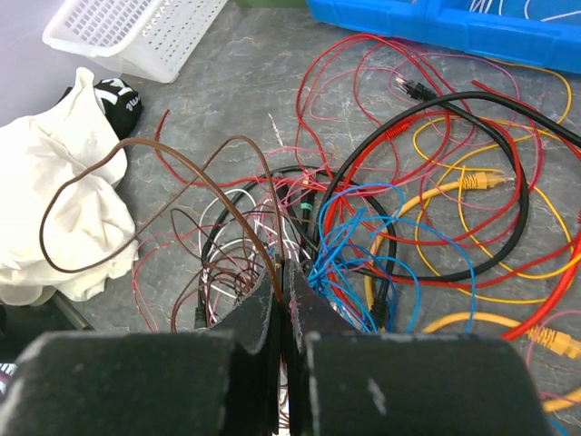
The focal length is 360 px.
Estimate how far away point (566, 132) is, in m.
0.274
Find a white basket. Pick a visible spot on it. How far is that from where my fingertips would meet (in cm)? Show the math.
Where the fingertips would meet: at (284, 268), depth ≈ 14.9 cm
White basket: at (142, 38), depth ≈ 45.7 cm
Ahead = object depth - fingertip depth = 45.7 - 14.9 = 30.8 cm
Right of the fingertips ≈ -18.9 cm
Down from the fingertips ≈ -25.5 cm
Total distance = sqrt(ahead^2 + right^2 + down^2) = sqrt(30.8^2 + (-18.9)^2 + (-25.5)^2) = 44.2 cm
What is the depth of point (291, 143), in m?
0.411
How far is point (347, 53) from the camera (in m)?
0.431
